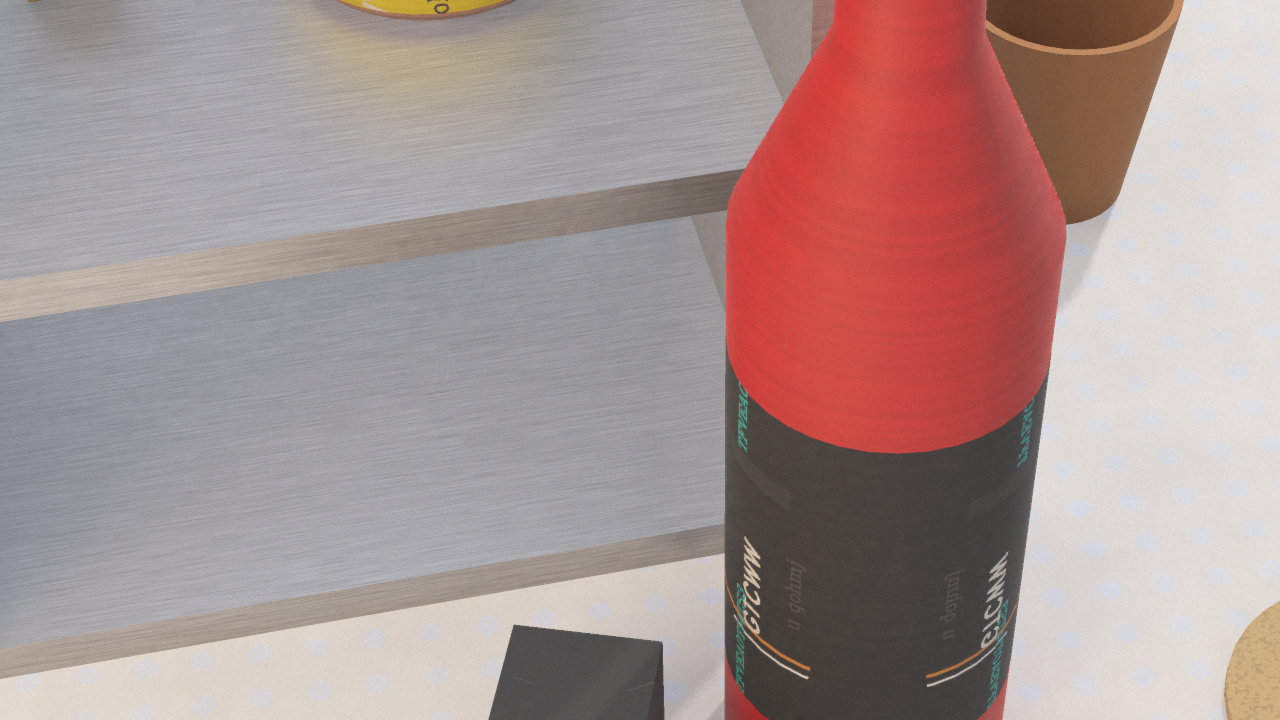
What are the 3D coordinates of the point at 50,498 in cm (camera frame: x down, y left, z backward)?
(4.2, 17.7, -71.8)

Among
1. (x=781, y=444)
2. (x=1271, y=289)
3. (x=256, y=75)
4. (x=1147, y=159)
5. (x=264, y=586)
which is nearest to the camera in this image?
(x=781, y=444)

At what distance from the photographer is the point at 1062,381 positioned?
2.504ft

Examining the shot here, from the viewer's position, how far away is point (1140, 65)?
0.768 metres

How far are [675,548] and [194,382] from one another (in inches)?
6.50

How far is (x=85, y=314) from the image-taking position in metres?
0.777

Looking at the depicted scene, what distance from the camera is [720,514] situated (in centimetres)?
70.7

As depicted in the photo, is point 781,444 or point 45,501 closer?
point 781,444

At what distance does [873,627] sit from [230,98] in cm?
22.3

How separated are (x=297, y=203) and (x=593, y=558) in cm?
15.5

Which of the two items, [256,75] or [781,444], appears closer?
[781,444]

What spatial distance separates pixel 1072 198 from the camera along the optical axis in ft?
2.653

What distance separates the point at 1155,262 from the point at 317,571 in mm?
304

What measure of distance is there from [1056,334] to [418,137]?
9.94 inches

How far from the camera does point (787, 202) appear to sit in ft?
1.680

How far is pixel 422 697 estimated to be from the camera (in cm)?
67.6

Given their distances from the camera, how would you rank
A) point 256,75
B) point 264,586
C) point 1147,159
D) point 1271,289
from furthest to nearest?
point 1147,159, point 1271,289, point 264,586, point 256,75

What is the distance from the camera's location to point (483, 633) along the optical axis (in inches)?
27.27

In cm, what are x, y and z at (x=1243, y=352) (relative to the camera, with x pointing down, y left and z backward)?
(-0.2, -19.5, -77.1)

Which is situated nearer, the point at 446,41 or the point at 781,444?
the point at 781,444

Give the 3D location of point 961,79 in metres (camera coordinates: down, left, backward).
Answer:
(-0.058, -0.066, -0.492)

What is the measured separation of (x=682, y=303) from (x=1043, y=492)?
0.132m

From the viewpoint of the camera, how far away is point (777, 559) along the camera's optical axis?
573 millimetres
